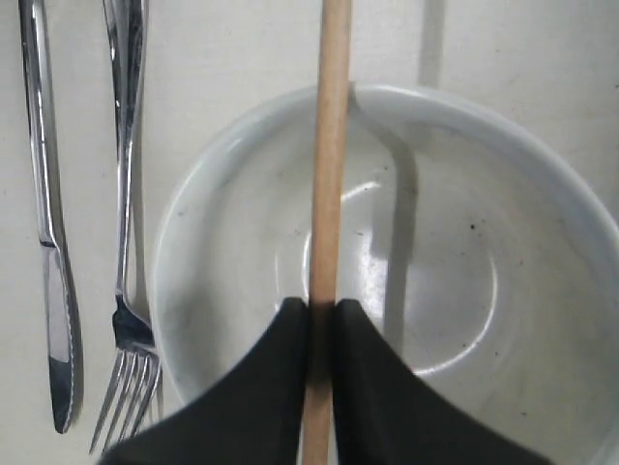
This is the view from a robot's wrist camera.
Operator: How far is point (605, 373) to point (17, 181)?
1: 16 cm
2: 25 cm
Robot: 2
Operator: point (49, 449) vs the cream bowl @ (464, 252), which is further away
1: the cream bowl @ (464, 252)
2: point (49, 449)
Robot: 2
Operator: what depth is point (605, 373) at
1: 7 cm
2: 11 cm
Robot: 2
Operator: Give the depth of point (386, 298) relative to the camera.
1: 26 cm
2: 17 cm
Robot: 2
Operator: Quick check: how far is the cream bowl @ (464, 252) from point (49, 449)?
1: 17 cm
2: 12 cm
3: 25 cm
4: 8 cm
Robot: 3
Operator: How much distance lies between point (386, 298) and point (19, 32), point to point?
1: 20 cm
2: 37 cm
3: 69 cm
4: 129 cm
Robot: 1
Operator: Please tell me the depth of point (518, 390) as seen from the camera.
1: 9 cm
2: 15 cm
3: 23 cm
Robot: 2
